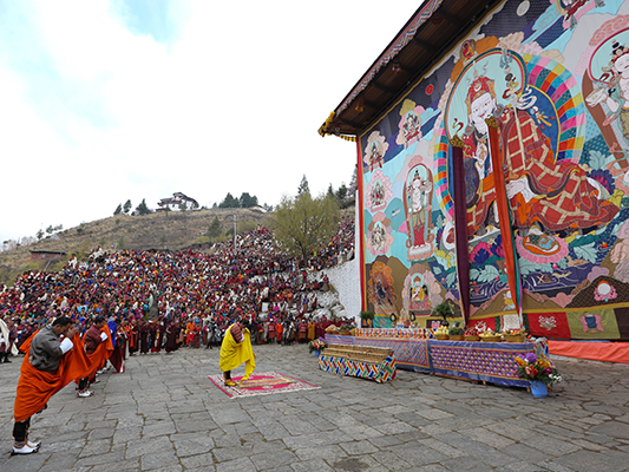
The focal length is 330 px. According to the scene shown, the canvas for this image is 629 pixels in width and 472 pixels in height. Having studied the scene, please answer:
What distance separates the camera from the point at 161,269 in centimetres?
2759

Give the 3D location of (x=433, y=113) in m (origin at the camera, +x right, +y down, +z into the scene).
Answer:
(4.35, -4.45, 11.98)

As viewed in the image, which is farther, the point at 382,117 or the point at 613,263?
the point at 382,117

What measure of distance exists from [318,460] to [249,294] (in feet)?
64.9

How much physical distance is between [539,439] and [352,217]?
35.8 metres

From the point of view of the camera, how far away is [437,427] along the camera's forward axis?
3953 mm

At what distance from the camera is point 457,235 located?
10.1 metres

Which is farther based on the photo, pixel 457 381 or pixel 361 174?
pixel 361 174

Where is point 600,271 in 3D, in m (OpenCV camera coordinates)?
(6.08, 0.77, 6.89)

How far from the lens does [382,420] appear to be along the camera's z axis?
14.0 ft

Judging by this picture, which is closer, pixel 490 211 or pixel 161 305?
pixel 490 211

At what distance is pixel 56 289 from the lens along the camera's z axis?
23408 millimetres

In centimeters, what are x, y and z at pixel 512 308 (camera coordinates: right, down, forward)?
(518, 189, 852)

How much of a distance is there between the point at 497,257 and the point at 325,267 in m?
14.5

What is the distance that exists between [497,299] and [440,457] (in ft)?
23.4

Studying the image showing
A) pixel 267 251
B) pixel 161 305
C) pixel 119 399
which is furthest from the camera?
pixel 267 251

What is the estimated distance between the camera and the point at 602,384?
5.55 meters

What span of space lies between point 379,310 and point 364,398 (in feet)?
29.3

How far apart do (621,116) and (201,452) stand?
9.37 m

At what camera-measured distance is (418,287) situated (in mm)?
11986

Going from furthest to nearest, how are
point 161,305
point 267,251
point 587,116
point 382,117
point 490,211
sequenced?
point 267,251, point 161,305, point 382,117, point 490,211, point 587,116

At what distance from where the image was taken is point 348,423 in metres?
4.22

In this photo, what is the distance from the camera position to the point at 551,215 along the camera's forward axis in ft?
25.6
